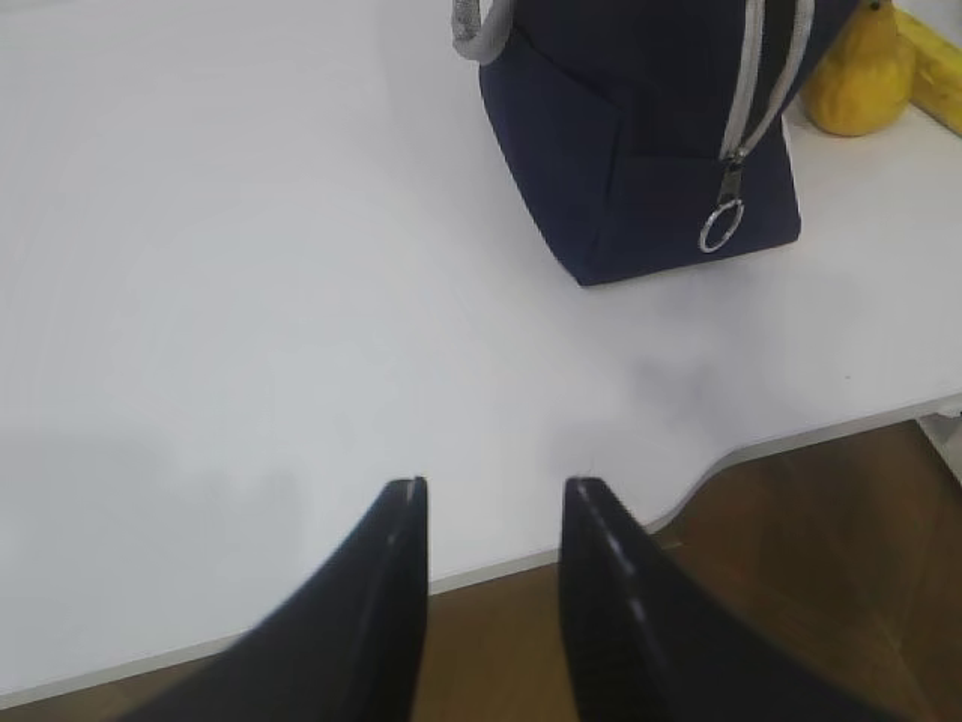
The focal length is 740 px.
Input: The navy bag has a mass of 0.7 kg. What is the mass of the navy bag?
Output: The navy bag has a mass of 0.7 kg.
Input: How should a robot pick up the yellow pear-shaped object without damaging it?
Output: Grip it gently around its wide lower part, using light force to avoid bruising it.
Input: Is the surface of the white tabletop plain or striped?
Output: Plain
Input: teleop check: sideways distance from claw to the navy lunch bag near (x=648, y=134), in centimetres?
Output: right by 7.2
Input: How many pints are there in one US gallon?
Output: There are 8 pints in one US gallon.
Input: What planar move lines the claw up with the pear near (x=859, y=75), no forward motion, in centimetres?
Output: right by 22.1 and up by 5.8
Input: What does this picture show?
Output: A dark navy bag with a zipper and a ring pull stands on a white table near some yellow fruit-like objects, with two dark gripper fingers in the foreground.
